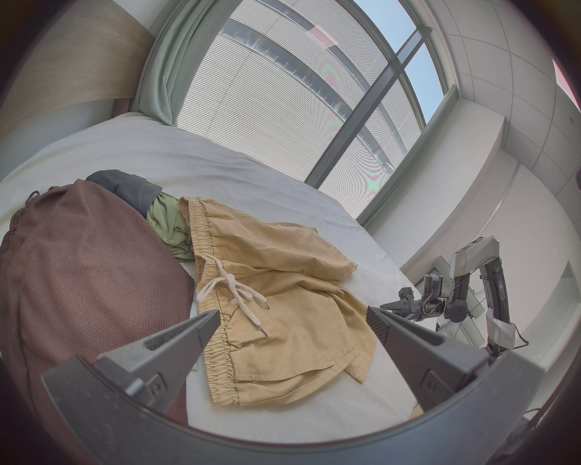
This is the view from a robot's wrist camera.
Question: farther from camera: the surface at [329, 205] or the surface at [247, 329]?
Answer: the surface at [329, 205]

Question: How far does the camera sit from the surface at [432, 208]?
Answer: about 1.49 meters

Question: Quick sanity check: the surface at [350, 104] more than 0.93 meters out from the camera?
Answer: yes

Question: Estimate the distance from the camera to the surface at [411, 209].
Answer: about 1.69 meters

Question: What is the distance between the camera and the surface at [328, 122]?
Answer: about 1.24 meters

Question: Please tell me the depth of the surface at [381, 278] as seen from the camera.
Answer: about 0.63 meters

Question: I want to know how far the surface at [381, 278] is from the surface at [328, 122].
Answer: about 1.37 meters

